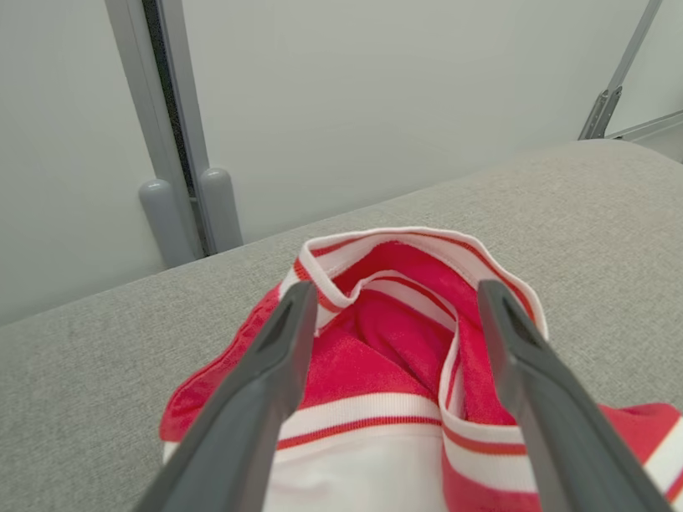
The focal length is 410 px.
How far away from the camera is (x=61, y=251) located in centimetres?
55.6

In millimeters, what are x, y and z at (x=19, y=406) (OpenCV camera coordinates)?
(-131, 62, 183)

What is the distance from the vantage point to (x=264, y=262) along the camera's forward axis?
0.257m

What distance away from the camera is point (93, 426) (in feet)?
0.578

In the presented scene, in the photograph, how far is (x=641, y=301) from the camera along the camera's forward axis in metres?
0.253

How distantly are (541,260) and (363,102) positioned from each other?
0.452 metres

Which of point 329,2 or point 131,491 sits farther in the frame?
point 329,2

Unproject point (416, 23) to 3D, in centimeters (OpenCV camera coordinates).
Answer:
(11.0, -34.5, 59.3)

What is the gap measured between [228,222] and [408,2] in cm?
41.0

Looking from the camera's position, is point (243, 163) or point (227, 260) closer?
point (227, 260)

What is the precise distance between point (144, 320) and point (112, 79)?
358 mm

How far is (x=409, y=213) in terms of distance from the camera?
12.07 inches

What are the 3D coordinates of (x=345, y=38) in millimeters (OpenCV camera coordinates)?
(6, -294, 558)

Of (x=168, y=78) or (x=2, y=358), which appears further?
(x=168, y=78)

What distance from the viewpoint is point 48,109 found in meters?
0.451

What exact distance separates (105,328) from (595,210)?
1.209ft

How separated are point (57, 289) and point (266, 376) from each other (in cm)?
60.8

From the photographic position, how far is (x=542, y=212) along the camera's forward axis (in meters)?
0.323

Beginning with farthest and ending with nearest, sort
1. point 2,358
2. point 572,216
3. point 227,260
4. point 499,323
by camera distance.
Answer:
point 572,216
point 227,260
point 2,358
point 499,323

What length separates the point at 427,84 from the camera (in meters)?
0.675

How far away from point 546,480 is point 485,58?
2.536ft

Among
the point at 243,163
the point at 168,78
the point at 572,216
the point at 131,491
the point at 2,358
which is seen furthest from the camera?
the point at 243,163

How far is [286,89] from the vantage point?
1.869 ft
